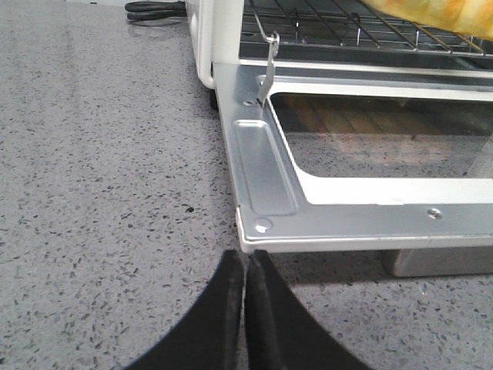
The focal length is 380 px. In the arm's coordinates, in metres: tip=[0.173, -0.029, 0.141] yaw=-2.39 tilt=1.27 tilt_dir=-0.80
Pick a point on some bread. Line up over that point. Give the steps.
Bread: at (470, 17)
Spot straight below the gripper: (244, 351)
Gap right in the image ≈ 0.142 m
Gap up in the image ≈ 0.183 m
Image right, in the arm's axes = (cos(yaw), sin(yaw)) = (cos(-2.39), sin(-2.39)) = (-0.731, -0.683)
Image up, in the arm's axes = (-sin(yaw), cos(yaw)) = (0.683, -0.731)
Move = gap right × image right + gap up × image up = 0.142 × (-0.731, -0.683) + 0.183 × (0.683, -0.731) = (0.021, -0.231) m
New position = tip + move = (0.173, -0.029) + (0.021, -0.231) = (0.194, -0.260) m
Length of the move = √(0.021² + (-0.231)²) = 0.232 m
Lined up to begin with (within 0.02 m)? 0.232 ≥ 0.02, so no
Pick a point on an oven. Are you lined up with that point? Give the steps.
Oven: at (343, 150)
Spot straight below the gripper: (244, 351)
Gap right in the image ≈ 0.067 m
Gap up in the image ≈ 0.142 m
Image right, in the arm's axes = (cos(yaw), sin(yaw)) = (cos(-2.39), sin(-2.39)) = (-0.731, -0.683)
Image up, in the arm's axes = (-sin(yaw), cos(yaw)) = (0.683, -0.731)
Move = gap right × image right + gap up × image up = 0.067 × (-0.731, -0.683) + 0.142 × (0.683, -0.731) = (0.048, -0.150) m
New position = tip + move = (0.173, -0.029) + (0.048, -0.150) = (0.221, -0.179) m
Length of the move = √(0.048² + (-0.150)²) = 0.157 m
Lined up (within 0.02 m)? 0.157 ≥ 0.02, so no
